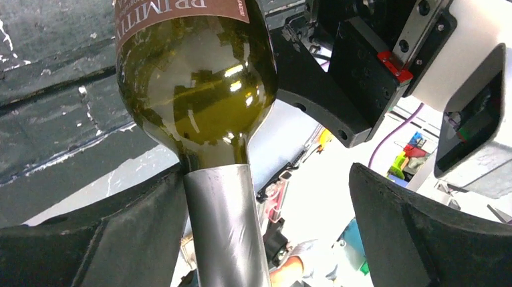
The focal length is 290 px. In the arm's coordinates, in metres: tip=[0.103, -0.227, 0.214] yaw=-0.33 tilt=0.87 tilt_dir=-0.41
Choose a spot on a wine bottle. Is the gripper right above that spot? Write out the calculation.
Wine bottle: pixel (196, 73)
Where the gripper would land: (77, 19)
Offset right in the image ≈ -0.013 m (measured in the arm's xy plane; from this camera angle, the point appears right of the landing spot)
Offset up in the image ≈ 0.056 m (measured in the arm's xy plane; from this camera angle, the point appears below the landing spot)
Image right, in the arm's axes = (cos(yaw), sin(yaw)) = (cos(-0.33), sin(-0.33)) = (0.946, -0.324)
Image up, in the arm's axes = (-sin(yaw), cos(yaw)) = (0.324, 0.946)
Move = offset right × image right + offset up × image up = -0.013 × (0.946, -0.324) + 0.056 × (0.324, 0.946) = (0.006, 0.057) m
New position = tip + move = (0.103, -0.227) + (0.006, 0.057) = (0.109, -0.170) m
Distance to move = √(0.006² + 0.057²) = 0.057 m
Lined up (within 0.02 m)? 0.057 ≥ 0.02, so no
